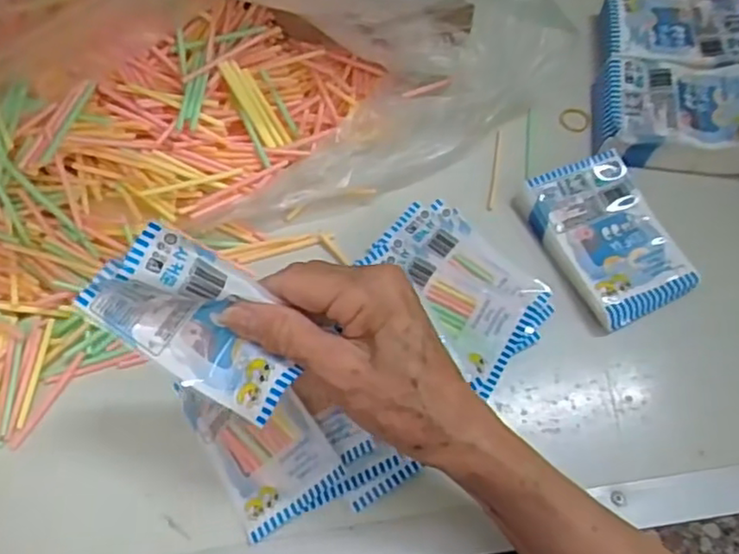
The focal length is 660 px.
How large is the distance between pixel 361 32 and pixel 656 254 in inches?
9.18

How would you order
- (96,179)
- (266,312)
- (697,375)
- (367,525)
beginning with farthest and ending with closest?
(697,375)
(96,179)
(367,525)
(266,312)

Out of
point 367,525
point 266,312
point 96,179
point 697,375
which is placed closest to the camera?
point 266,312

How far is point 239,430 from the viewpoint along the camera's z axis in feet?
1.211

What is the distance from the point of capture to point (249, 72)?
426 millimetres

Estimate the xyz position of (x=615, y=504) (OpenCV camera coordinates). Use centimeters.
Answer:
(13.5, 12.4, 35.9)

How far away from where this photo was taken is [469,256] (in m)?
0.405

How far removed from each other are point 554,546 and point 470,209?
22.2 cm

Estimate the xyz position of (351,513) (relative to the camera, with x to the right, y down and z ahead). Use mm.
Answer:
(-10, 129, 359)

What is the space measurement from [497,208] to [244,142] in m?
0.172

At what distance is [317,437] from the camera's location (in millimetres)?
355

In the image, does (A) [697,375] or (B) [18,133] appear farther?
(A) [697,375]

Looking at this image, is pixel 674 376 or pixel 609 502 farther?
pixel 674 376

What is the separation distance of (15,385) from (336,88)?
0.902 ft

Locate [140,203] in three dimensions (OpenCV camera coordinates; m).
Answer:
(-0.143, -0.046, 0.408)

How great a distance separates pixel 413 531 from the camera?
353mm

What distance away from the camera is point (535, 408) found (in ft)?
1.270

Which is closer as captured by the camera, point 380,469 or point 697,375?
point 380,469

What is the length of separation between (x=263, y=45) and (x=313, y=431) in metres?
0.261

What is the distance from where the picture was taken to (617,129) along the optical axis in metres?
0.442

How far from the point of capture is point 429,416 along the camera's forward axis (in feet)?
0.880

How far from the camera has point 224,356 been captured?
0.297 m

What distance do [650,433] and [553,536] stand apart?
1.591 ft
